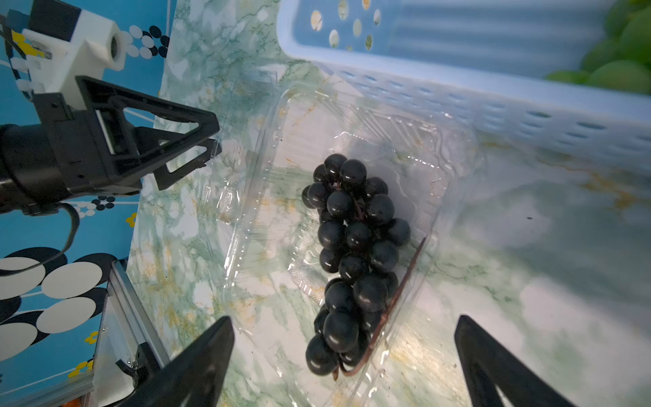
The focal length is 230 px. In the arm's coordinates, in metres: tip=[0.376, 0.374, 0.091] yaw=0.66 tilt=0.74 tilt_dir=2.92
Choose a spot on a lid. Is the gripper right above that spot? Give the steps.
Lid: pixel (239, 217)
Where the gripper would land: (371, 302)
Gap right in the picture ≈ -0.177 m
Gap up in the picture ≈ 0.045 m
Picture right, in the arm's axes = (cos(yaw), sin(yaw)) = (cos(0.66), sin(0.66)) = (0.790, 0.613)
Picture up, in the arm's axes = (-sin(yaw), cos(yaw)) = (-0.613, 0.790)
Move = gap right * picture right + gap up * picture up = -0.177 * (0.790, 0.613) + 0.045 * (-0.613, 0.790) = (-0.167, -0.073) m
Goal = tip + move = (0.376, 0.374) + (-0.167, -0.073) = (0.209, 0.301) m
Distance to move = sqrt((-0.167)^2 + (-0.073)^2) = 0.182 m
Lined up (within 0.02 m)? 0.182 >= 0.02, so no
